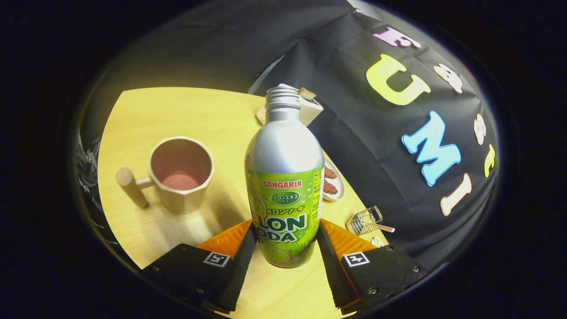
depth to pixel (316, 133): 0.79 m
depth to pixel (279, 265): 0.12 m
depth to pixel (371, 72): 0.52 m
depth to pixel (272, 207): 0.10 m
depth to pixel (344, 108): 0.67 m
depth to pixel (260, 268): 0.19 m
